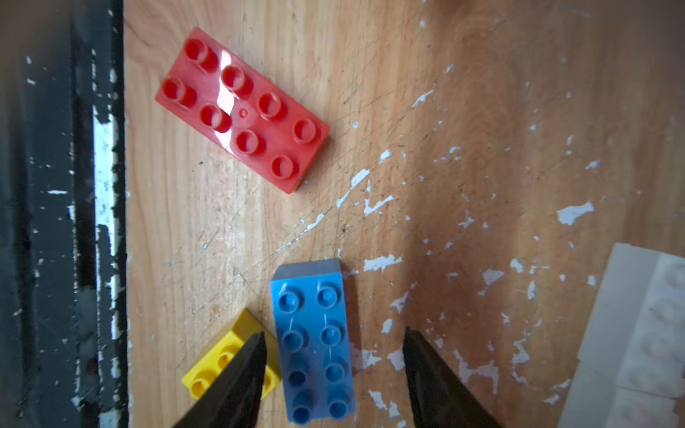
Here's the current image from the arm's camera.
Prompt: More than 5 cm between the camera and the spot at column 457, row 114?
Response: yes

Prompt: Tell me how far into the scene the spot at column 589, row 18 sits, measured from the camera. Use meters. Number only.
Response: 0.12

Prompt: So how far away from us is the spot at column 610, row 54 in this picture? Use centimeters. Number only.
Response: 13

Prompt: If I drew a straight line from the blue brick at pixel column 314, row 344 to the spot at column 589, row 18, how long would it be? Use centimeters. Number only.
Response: 20

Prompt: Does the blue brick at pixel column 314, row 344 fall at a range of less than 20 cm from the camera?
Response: yes

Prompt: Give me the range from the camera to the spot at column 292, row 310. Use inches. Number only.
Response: 4

